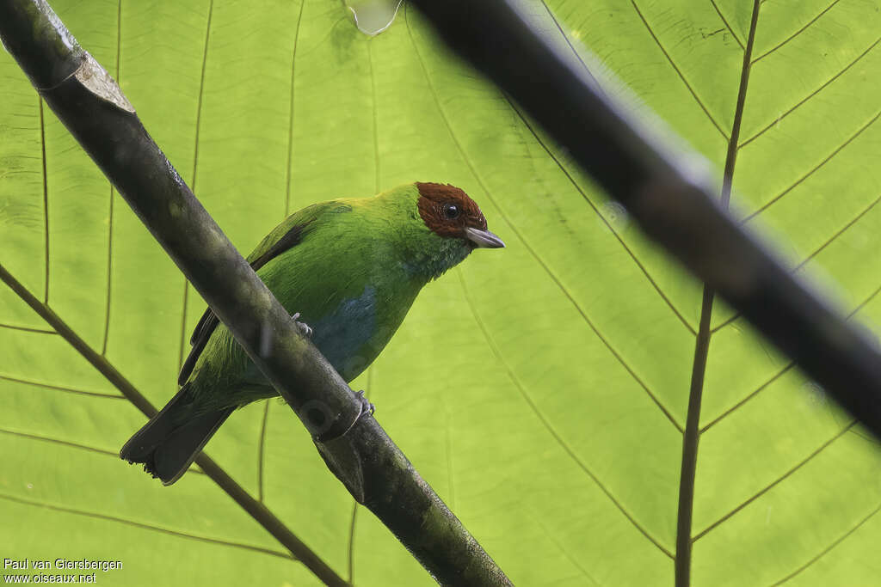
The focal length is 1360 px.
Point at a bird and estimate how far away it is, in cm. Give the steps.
Location: (323, 297)
Opposite edges: (122, 459), (461, 189)
Size in the image = sqrt((461 - 122)^2 + (459 - 189)^2) = 433 px
Actual size: about 12.0 cm
Depth = focal length * actual size / size in the image = 1360 * 12.0 / 433 = 37.7 cm
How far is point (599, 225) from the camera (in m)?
0.351
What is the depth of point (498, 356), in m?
0.349
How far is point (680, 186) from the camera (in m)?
0.255
